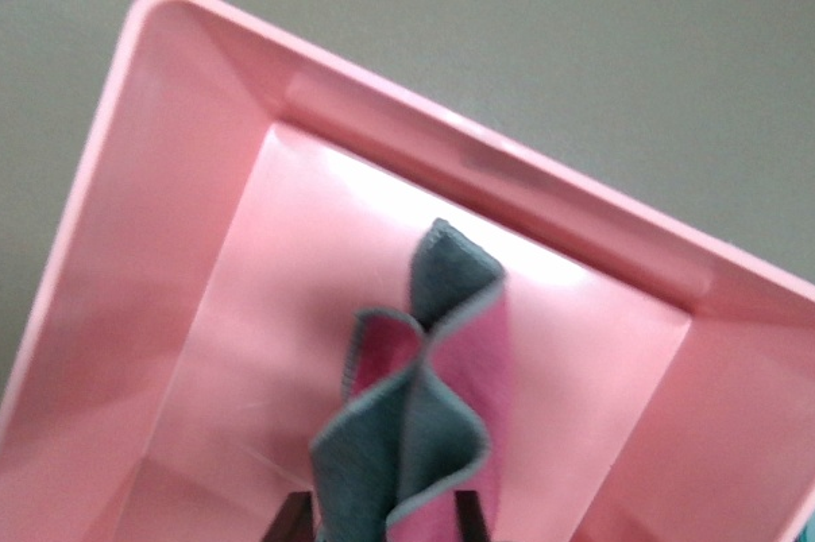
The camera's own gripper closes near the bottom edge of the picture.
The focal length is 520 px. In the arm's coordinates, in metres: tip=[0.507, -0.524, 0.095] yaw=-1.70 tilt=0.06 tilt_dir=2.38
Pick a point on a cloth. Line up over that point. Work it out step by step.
Cloth: at (404, 432)
Spot straight below the gripper: (394, 457)
Gap right in the picture ≈ 0.004 m
Gap up in the picture ≈ 0.011 m
Picture right, in the arm's axes = (cos(yaw), sin(yaw)) = (cos(-1.70), sin(-1.70)) = (-0.129, -0.992)
Picture up, in the arm's axes = (-sin(yaw), cos(yaw)) = (0.992, -0.129)
Move = gap right × picture right + gap up × picture up = 0.004 × (-0.129, -0.992) + 0.011 × (0.992, -0.129) = (0.010, -0.005) m
New position = tip + move = (0.507, -0.524) + (0.010, -0.005) = (0.517, -0.529) m
Distance to move = √(0.010² + (-0.005)²) = 0.011 m
Lined up already (within 0.02 m)? 0.011 < 0.02, so yes
